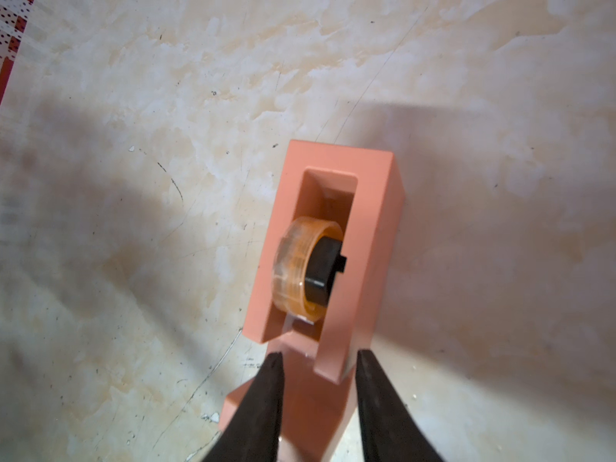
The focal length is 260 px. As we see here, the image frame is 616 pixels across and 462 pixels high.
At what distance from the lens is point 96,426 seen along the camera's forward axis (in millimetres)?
224

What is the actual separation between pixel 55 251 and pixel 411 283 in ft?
1.160

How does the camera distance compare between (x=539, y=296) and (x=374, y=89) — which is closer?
(x=539, y=296)

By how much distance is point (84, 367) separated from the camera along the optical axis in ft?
0.785

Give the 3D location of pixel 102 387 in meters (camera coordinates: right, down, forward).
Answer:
(-0.172, 0.123, 0.226)

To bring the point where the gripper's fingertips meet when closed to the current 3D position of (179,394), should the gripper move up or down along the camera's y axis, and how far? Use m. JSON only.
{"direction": "down", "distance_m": 0.061}

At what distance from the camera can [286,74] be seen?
186mm

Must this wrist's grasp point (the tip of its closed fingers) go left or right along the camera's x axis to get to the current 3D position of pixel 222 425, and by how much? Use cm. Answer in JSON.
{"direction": "left", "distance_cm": 3.8}

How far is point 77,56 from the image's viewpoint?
316 millimetres

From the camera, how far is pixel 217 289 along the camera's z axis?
189 millimetres

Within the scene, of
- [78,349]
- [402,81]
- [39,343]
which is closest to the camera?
[402,81]

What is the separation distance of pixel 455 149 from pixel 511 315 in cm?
8.0

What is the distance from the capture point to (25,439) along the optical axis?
26.2 cm

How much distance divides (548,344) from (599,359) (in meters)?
0.017

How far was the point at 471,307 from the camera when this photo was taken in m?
0.124

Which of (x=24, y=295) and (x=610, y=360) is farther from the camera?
(x=24, y=295)

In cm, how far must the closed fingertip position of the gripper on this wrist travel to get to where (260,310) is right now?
3.2

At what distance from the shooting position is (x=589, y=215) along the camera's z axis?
10.9 cm

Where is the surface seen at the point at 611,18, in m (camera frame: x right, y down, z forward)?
(0.141, -0.092, 0.113)

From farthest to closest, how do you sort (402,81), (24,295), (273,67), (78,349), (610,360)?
(24,295) → (78,349) → (273,67) → (402,81) → (610,360)

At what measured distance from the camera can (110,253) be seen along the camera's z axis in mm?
245

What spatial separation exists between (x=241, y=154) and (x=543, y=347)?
20.2 centimetres

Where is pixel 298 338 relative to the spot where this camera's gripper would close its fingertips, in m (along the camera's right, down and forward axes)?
(-0.008, -0.003, 0.025)

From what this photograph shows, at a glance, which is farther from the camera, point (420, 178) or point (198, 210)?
point (198, 210)

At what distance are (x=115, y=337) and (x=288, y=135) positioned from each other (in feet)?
0.705

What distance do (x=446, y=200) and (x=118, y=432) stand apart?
287 millimetres

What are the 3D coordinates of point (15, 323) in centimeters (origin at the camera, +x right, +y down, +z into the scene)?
(-32.0, 9.5, 29.7)
